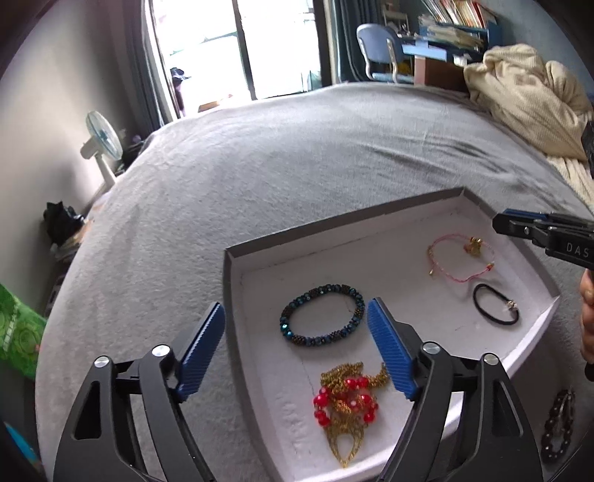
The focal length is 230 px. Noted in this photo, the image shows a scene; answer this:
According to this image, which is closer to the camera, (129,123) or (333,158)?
(333,158)

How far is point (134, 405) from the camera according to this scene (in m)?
0.119

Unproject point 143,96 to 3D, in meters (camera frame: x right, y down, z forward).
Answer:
(-1.429, -1.379, 1.422)

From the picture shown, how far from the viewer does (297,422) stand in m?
0.119

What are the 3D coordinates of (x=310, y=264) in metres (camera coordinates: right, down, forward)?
(0.012, 0.018, 0.213)

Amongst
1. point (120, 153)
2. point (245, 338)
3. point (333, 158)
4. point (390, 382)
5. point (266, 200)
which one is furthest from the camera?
point (120, 153)

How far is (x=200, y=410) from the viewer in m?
0.125

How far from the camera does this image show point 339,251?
22.0cm

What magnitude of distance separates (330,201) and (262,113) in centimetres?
48.5

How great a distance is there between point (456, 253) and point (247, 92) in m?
2.602

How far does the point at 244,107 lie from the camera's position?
664mm

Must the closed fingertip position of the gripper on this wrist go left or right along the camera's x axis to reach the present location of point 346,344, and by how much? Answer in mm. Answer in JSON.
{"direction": "right", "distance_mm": 37}

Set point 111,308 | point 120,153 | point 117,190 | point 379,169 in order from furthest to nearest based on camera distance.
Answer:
point 120,153 → point 117,190 → point 379,169 → point 111,308

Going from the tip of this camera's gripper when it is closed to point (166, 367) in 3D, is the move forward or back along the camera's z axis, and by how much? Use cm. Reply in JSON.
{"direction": "back", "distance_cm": 6.9}

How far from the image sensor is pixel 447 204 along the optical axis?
237 mm

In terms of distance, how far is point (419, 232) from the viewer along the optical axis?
0.227m

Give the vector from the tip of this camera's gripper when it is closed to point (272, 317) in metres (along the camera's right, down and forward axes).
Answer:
(-0.020, 0.024, 0.047)

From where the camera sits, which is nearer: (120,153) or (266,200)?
(266,200)

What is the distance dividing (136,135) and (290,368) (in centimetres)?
242.2

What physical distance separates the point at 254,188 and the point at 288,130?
9.26 inches

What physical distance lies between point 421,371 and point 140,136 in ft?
8.275

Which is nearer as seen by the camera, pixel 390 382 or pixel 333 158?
pixel 390 382

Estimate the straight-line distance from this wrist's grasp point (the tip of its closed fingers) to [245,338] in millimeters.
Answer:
59

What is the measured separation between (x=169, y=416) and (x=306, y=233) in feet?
0.584

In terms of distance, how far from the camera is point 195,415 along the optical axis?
122 millimetres

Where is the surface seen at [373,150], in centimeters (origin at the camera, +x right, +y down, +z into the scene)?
(13.9, -17.3, 37.5)

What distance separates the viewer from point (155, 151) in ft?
1.693
